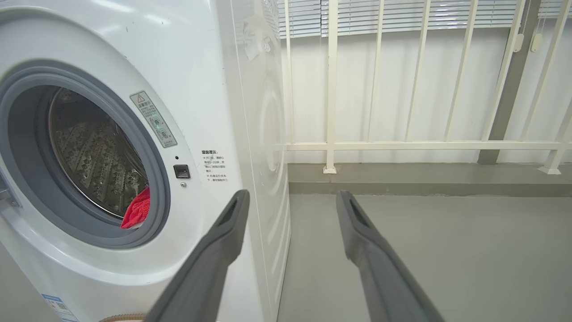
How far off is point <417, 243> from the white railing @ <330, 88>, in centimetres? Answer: 79.7 centimetres
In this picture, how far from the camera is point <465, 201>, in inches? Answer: 41.8 inches
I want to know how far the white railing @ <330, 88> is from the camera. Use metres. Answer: 1.089 metres
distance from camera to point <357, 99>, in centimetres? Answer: 119.4 centimetres
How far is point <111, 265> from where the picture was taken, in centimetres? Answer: 46.1 centimetres
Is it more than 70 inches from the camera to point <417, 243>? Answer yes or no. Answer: no
